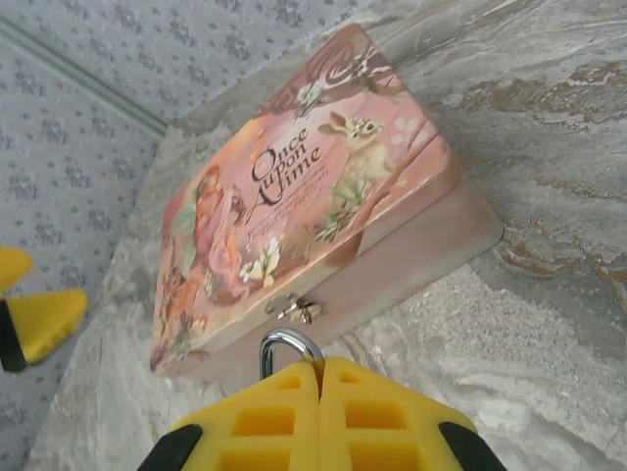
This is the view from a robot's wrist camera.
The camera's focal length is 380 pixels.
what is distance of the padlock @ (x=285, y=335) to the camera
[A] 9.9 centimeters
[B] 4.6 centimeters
A
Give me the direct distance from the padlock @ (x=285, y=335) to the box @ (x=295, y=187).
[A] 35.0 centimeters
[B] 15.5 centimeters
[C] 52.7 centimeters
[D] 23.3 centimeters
B
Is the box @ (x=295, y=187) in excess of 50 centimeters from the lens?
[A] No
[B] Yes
A
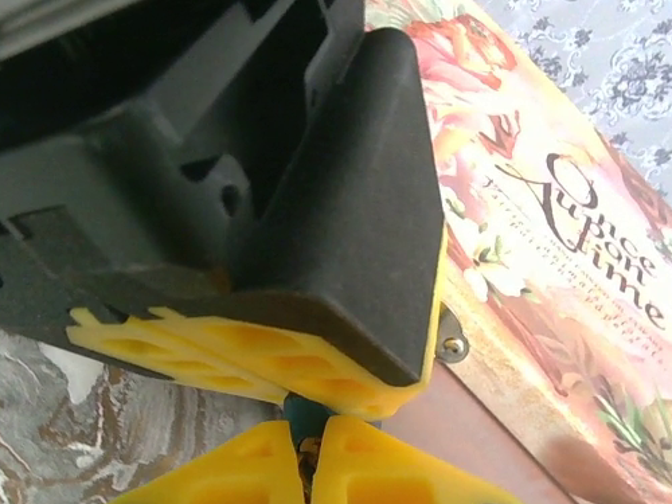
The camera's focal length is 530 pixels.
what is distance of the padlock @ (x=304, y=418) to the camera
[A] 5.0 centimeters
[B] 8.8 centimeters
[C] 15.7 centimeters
B
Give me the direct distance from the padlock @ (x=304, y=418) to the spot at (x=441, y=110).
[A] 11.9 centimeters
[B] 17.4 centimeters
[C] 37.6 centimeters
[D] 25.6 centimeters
A
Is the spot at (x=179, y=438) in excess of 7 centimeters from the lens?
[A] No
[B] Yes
B
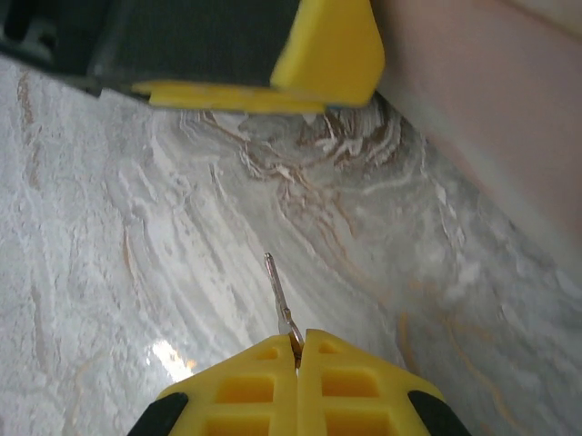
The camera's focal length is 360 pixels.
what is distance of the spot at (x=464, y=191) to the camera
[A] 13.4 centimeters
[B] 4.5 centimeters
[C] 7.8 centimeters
A
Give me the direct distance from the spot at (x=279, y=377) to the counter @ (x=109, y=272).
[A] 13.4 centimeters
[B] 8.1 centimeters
A
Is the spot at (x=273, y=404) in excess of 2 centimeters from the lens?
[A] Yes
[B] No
A
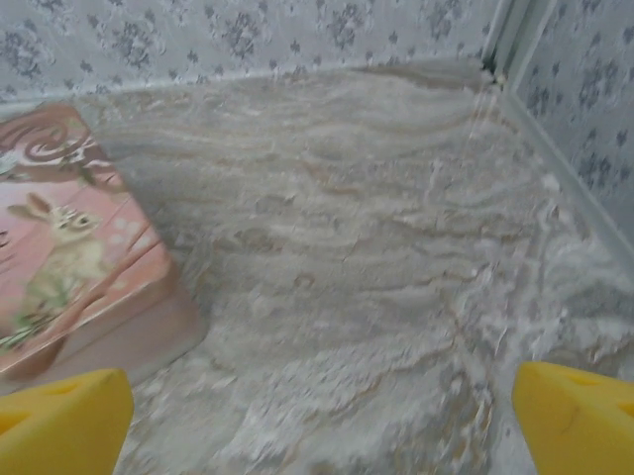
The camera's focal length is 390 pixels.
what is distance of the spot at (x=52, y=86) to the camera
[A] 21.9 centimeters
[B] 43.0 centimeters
B
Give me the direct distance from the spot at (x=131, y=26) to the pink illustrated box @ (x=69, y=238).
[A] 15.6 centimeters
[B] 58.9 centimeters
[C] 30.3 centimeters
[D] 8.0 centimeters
C
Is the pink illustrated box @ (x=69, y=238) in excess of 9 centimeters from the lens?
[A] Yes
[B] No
A
